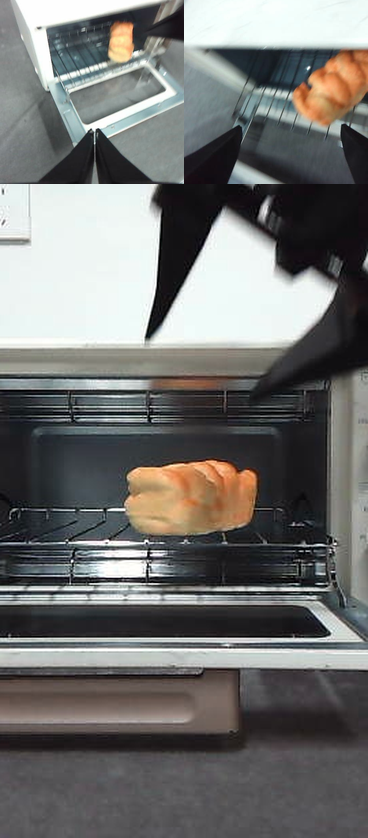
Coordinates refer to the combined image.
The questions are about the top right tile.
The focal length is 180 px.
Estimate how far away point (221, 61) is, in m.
0.262
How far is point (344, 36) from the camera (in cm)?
10.3
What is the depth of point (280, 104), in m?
0.349
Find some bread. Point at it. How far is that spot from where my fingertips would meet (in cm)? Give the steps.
Where the fingertips would meet: at (292, 130), depth ~ 12.3 cm
Bread: at (340, 85), depth ~ 18.0 cm
Forward = object depth - fingertip depth = 18.0 - 12.3 = 5.7 cm
Right of the fingertips ~ 4.8 cm
Down from the fingertips ~ -3.1 cm
Distance = sqrt(forward**2 + right**2 + down**2) = sqrt(5.7**2 + 4.8**2 + (-3.1)**2) = 8.1 cm
